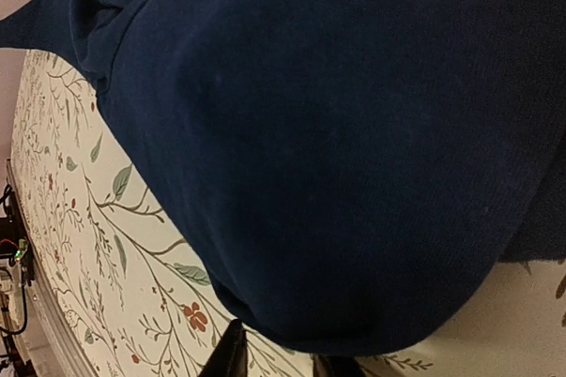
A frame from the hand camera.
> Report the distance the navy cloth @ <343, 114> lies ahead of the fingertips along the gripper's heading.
1 cm
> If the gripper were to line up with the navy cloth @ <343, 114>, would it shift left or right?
right
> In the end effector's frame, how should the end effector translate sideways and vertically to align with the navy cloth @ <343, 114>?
2 cm right, then 7 cm up
